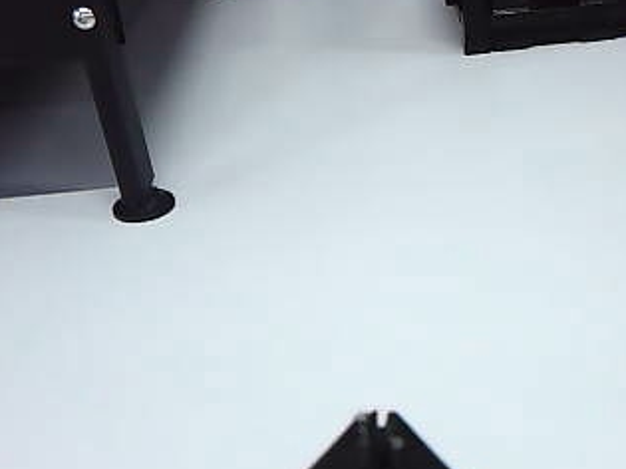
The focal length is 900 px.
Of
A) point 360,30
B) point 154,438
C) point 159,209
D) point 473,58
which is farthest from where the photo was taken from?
point 360,30

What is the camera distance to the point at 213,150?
47.4 centimetres

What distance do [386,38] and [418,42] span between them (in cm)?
2.5

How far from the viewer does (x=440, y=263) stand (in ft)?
1.17

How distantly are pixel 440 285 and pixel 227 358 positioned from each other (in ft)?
0.28

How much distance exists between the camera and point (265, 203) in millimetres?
418

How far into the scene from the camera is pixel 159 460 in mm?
281

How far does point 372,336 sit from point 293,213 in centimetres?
10.1

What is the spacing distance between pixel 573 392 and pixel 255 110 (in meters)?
0.28

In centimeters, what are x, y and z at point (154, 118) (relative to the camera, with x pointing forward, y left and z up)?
(52.1, 8.9, 6.6)

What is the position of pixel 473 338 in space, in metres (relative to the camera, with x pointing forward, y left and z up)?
(0.312, -0.056, -0.037)

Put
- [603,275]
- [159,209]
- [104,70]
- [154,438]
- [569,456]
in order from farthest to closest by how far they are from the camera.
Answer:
1. [159,209]
2. [104,70]
3. [603,275]
4. [154,438]
5. [569,456]

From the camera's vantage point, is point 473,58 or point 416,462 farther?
point 473,58

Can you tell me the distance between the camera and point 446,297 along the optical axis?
336mm

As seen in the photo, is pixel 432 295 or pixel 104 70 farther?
pixel 104 70

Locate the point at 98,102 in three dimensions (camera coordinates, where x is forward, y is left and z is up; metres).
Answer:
(0.390, 0.090, 0.055)

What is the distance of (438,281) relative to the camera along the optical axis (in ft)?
1.13

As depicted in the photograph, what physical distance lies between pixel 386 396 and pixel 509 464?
49mm

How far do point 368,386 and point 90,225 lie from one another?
0.18 metres

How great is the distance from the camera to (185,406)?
0.30 meters

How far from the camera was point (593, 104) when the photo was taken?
47.0 cm

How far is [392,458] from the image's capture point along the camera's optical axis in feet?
0.36

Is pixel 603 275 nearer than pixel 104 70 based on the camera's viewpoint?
Yes
